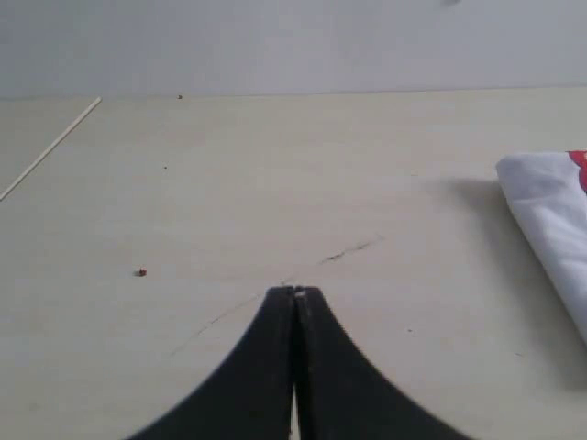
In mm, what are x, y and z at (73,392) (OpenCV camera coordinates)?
(-142, 126, 297)

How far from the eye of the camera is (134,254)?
0.403 metres

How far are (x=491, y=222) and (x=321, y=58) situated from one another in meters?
0.352

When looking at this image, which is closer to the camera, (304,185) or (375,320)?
(375,320)

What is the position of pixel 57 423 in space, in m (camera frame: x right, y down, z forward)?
(-0.145, 0.138, 0.281)

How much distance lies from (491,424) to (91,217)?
0.383 meters

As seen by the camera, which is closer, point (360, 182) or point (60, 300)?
point (60, 300)

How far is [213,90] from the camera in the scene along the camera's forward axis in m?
0.688

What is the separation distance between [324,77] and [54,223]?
0.408 metres

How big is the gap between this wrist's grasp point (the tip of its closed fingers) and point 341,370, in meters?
0.043

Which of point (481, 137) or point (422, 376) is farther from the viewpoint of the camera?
point (481, 137)

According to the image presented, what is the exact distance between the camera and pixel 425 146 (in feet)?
1.739

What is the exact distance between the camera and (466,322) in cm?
32.3

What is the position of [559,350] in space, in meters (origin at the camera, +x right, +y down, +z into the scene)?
(0.175, 0.099, 0.300)

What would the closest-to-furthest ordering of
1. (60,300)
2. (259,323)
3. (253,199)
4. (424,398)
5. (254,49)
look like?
(259,323)
(424,398)
(60,300)
(253,199)
(254,49)

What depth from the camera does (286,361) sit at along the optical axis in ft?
0.276

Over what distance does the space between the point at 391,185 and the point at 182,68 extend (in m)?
0.377

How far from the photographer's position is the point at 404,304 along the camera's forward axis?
337mm

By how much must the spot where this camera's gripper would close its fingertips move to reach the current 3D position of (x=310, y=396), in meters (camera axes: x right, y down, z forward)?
(0.001, 0.000, -0.047)

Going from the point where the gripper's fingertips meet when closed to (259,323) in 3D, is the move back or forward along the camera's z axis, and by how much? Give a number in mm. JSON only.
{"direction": "back", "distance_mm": 25}

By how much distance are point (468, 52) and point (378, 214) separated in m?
0.337

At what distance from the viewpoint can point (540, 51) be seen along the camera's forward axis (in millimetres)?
620

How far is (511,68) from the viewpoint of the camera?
638mm

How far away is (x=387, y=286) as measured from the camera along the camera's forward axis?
0.352 m

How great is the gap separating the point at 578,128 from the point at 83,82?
2.236 ft

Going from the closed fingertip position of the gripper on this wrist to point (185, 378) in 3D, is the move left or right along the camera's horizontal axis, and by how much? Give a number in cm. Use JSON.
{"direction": "left", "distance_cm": 7.2}

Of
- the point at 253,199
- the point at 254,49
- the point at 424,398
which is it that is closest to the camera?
the point at 424,398
